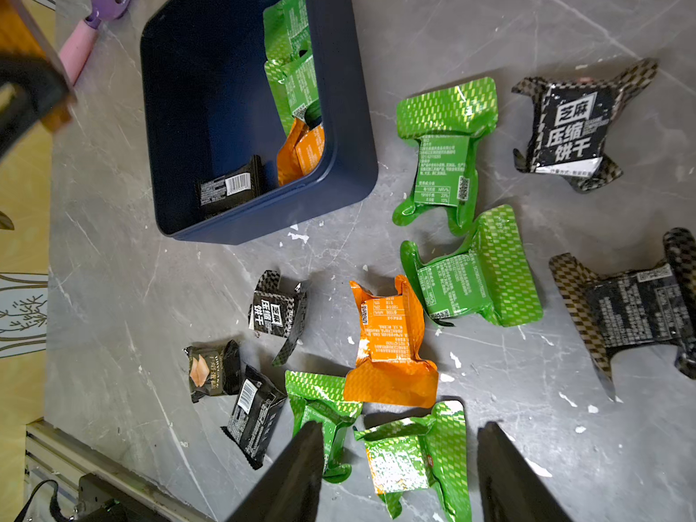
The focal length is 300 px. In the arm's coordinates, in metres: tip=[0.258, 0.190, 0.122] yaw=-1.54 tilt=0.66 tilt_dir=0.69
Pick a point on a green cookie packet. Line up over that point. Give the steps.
Green cookie packet: pixel (414, 447)
Going straight down, the gripper lands at: (469, 355)
Offset right in the image ≈ -0.032 m
Offset up in the image ≈ -0.056 m
Image right, in the arm's axes = (cos(yaw), sin(yaw)) = (cos(-1.54), sin(-1.54)) = (0.031, -1.000)
Image up, in the arm's axes = (-sin(yaw), cos(yaw)) = (1.000, 0.031)
Move = offset right × image right + offset up × image up = -0.032 × (0.031, -1.000) + (-0.056) × (1.000, 0.031) = (-0.057, 0.030) m
Target = tip + move = (0.258, 0.190) + (-0.057, 0.030) = (0.201, 0.220) m
Length of the move = √((-0.057)² + 0.030²) = 0.064 m
Lined up before the move (within 0.02 m)? 0.064 ≥ 0.02, so no
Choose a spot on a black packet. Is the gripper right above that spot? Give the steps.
Black packet: pixel (249, 428)
Going straight down, the gripper lands at: (469, 355)
Offset right in the image ≈ -0.186 m
Offset up in the image ≈ -0.076 m
Image right, in the arm's axes = (cos(yaw), sin(yaw)) = (cos(-1.54), sin(-1.54)) = (0.031, -1.000)
Image up, in the arm's axes = (-sin(yaw), cos(yaw)) = (1.000, 0.031)
Move = offset right × image right + offset up × image up = -0.186 × (0.031, -1.000) + (-0.076) × (1.000, 0.031) = (-0.082, 0.184) m
Target = tip + move = (0.258, 0.190) + (-0.082, 0.184) = (0.176, 0.374) m
Length of the move = √((-0.082)² + 0.184²) = 0.201 m
Lined up (within 0.02 m)? 0.201 ≥ 0.02, so no
